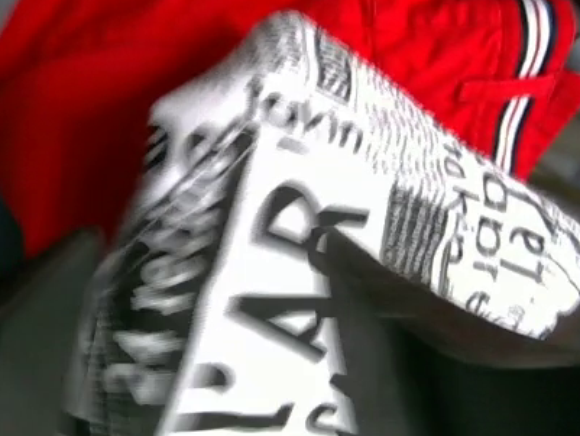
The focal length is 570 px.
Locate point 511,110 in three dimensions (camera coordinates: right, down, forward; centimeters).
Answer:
(11.7, -5.7, 31.0)

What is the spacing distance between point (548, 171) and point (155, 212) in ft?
0.983

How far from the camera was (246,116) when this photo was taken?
182 millimetres

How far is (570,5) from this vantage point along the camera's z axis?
0.983 feet

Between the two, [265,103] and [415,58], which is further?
[415,58]

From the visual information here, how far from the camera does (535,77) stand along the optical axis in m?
0.301

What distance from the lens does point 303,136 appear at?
7.76 inches

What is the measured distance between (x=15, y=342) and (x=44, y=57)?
0.166m

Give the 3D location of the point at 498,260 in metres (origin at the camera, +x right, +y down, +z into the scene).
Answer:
(0.099, 0.020, 0.287)

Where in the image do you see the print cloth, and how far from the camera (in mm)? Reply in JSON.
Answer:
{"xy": [337, 181], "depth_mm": 211}

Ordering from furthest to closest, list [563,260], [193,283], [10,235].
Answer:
1. [563,260]
2. [10,235]
3. [193,283]

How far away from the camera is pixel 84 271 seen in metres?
0.123

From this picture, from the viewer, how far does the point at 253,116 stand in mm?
183

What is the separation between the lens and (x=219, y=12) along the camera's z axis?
24.7cm

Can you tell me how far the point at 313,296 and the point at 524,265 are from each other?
140 mm

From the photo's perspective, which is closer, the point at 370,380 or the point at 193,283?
the point at 370,380

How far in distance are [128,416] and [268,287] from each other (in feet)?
0.202

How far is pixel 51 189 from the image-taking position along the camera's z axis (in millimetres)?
215
